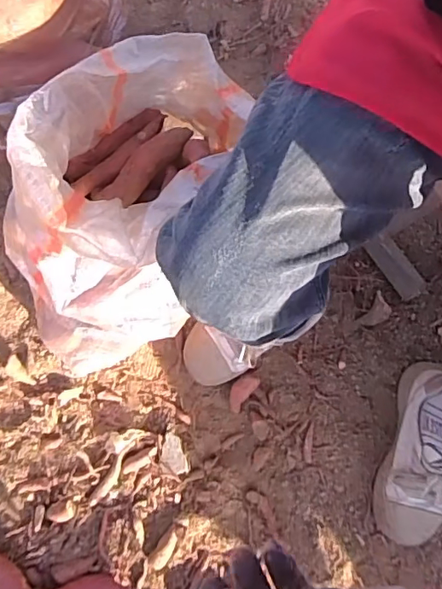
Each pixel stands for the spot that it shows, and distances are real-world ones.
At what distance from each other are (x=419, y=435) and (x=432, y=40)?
1.629 ft

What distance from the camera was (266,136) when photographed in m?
0.360

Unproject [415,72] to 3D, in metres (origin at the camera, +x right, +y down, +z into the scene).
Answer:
(0.143, -0.169, 0.356)

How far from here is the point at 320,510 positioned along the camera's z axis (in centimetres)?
77.7

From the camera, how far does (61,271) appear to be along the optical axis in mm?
579

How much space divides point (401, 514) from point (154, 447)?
1.141 feet

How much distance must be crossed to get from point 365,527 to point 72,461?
414 mm

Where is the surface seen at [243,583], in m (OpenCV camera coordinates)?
(0.013, 0.178, 0.371)

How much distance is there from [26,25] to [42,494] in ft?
1.995

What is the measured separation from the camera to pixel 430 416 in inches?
26.96

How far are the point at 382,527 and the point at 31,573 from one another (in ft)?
1.558

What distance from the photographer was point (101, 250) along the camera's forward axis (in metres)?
0.476

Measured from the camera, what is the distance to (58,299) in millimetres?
597

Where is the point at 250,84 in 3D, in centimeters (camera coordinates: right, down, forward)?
(4.8, -35.8, 79.4)

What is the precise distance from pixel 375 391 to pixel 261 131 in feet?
1.729

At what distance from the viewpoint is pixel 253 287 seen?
13.68 inches

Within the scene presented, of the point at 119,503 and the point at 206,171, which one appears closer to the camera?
the point at 206,171

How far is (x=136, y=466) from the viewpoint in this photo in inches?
29.74

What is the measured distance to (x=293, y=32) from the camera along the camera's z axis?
80.0cm
